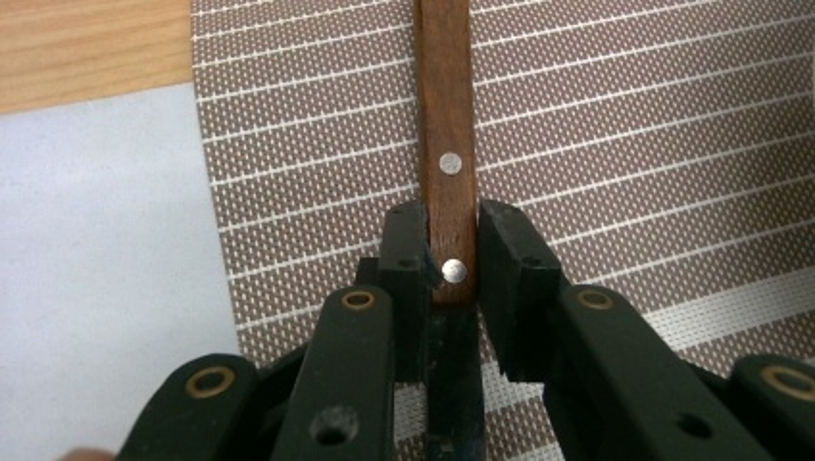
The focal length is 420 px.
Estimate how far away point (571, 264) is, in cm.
11.4
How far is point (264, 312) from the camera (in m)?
0.107
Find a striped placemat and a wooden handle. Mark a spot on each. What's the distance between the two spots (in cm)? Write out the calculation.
Striped placemat: at (646, 116), depth ≈ 12.6 cm
Wooden handle: at (448, 200), depth ≈ 9.8 cm
Gap across the image ≈ 6.9 cm
Depth gap = 12.6 - 9.8 = 2.8 cm
Total distance = √(gap across the image² + depth gap²) = √(6.9² + 2.8²) = 7.4 cm
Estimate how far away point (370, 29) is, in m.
0.127
